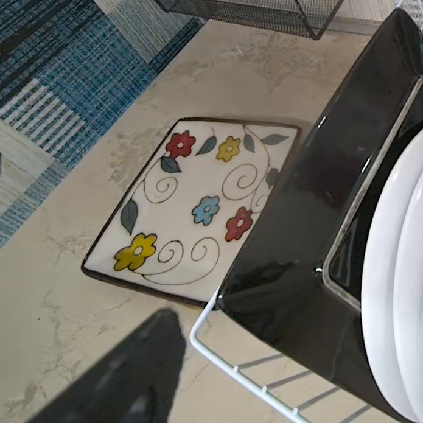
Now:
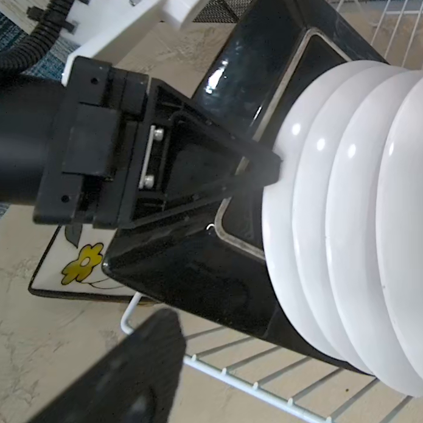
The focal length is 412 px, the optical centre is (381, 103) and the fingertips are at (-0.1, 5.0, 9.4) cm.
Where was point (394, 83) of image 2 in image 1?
out of view
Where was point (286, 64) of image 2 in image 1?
[398, 110]
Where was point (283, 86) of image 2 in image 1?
[394, 132]
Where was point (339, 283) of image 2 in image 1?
out of view
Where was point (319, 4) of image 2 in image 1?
out of view
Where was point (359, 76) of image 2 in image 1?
out of view
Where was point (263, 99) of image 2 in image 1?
[373, 142]
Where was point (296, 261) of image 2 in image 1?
[392, 315]
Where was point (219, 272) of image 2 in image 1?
[317, 319]
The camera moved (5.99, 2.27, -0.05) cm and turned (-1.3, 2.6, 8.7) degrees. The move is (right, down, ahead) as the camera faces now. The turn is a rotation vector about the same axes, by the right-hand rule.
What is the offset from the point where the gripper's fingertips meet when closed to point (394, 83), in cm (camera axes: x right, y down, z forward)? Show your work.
Same point in image 1: out of view, so can't triangulate
Depth by eye: about 26.5 cm
Right of the camera = (x - centre x) * depth / focal length = (394 - 381) * 26.5 / 412 = 0.8 cm
Down from the camera = (y - centre y) * depth / focal length = (83 - 103) * 26.5 / 412 = -1.3 cm
From the fingertips = (right, down, depth) - fingertips = (0.8, -1.3, 26.5) - (-0.1, 5.0, 9.4) = (0.9, -6.3, 17.1) cm
Between the fingers? no
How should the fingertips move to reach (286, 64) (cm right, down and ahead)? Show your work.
Same point in image 1: (398, 110)
Lens distortion: small
Without the rotation = (398, 110) rotated by (1.3, -2.6, -8.7) degrees = (380, 99)
Disparity in x = 380 - 286 = 94 px
Pixels from centre = 380 - 381 = -1 px
Depth = (focal length * move right - pixels from centre * move ahead) / disparity = (412 * 5.99 - (-1) * (-0.05)) / 94 = (2467.88 - 0.05) / 94 = 2467.83 / 94 = 26.3 cm
Right of the camera: about -6.1 cm
Down from the camera: about -2.3 cm
From the fingertips = (right, down, depth) - fingertips = (-6.1, -2.3, 26.3) - (-0.1, 5.0, 9.4) = (-6.0, -7.3, 16.9) cm
Between the fingers? no
